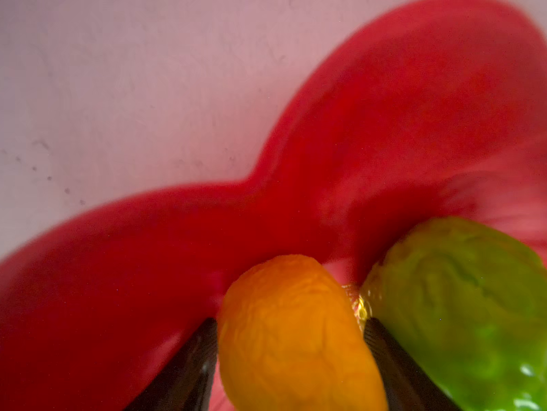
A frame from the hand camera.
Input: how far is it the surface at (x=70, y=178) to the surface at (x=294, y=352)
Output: 8.5 cm
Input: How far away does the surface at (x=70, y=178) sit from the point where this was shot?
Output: 7.6 cm
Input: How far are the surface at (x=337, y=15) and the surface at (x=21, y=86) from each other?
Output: 9.7 cm
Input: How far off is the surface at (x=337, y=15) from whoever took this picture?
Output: 7.9 cm
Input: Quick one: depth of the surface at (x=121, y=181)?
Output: 8.0 cm
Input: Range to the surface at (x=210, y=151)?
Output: 8.2 cm
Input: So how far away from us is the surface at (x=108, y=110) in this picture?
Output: 7.3 cm
